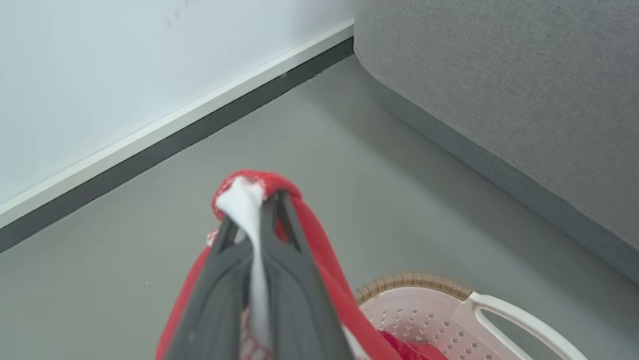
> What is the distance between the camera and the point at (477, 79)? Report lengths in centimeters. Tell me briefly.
Looking through the camera, the point at (477, 79) is about 41.0 centimeters away.
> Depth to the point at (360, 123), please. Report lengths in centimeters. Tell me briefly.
The z-distance from the camera to the point at (360, 123) is 61.7 centimeters.
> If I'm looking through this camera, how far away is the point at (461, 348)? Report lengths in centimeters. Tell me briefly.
Along the camera's viewing axis, the point at (461, 348) is 34.7 centimeters out.
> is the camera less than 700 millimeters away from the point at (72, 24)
Yes.
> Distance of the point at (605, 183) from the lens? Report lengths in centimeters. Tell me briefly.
The point at (605, 183) appears at a camera distance of 37.5 centimeters.
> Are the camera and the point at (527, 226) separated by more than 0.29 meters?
Yes.
